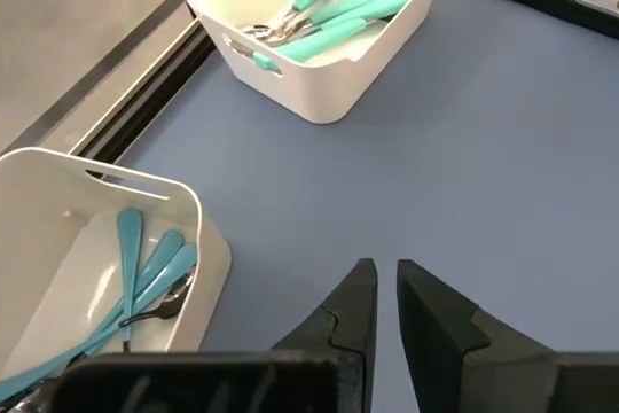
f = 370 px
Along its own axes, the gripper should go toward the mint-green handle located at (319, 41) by 4.2 cm left and 8.4 cm up.
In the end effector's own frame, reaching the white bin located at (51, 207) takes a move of 22.1 cm left, 3.0 cm down and 14.3 cm forward.
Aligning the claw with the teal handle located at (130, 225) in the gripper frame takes 17.8 cm left and 4.9 cm down.
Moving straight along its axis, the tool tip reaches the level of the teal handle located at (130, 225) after 15.8 cm.
